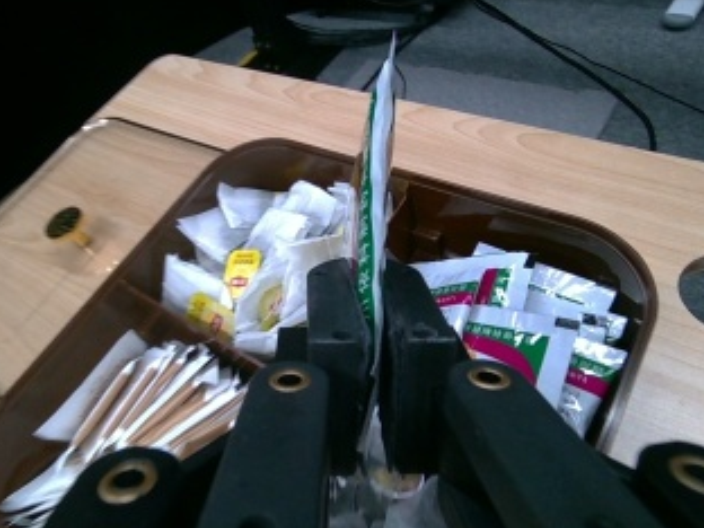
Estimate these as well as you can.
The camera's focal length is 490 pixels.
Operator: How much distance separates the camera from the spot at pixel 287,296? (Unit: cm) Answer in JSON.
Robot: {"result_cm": 25.8}
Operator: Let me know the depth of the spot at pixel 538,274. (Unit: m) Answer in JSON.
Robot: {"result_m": 0.248}
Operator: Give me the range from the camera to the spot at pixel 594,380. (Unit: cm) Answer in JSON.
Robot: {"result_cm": 20.5}
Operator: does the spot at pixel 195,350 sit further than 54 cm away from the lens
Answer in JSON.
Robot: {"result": false}
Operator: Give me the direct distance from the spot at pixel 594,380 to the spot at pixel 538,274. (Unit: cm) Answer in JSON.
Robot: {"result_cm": 6.0}
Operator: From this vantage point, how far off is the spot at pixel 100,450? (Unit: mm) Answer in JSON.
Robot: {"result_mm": 242}
